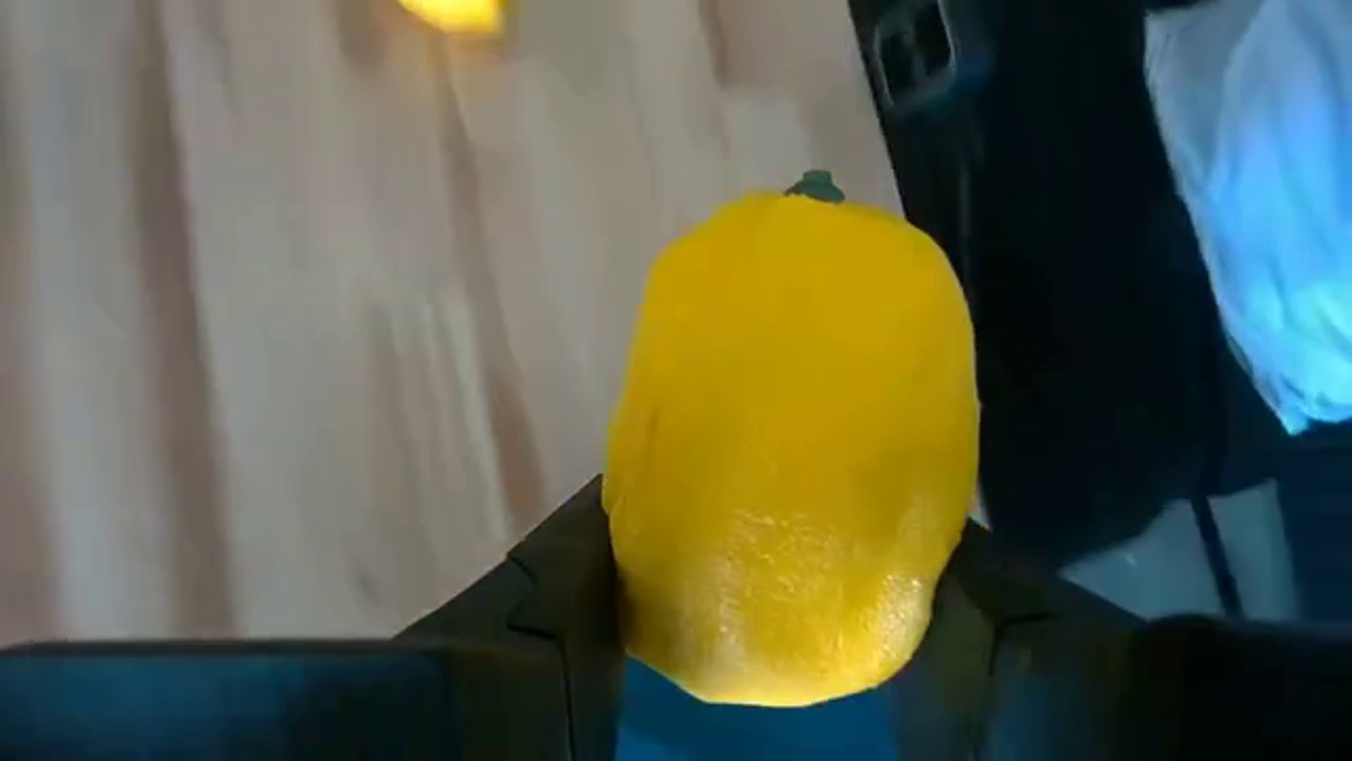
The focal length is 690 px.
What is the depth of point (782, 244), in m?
0.08
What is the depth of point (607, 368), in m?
0.28
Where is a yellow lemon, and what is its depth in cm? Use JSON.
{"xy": [791, 457], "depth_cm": 7.3}
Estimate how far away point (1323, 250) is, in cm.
45.7
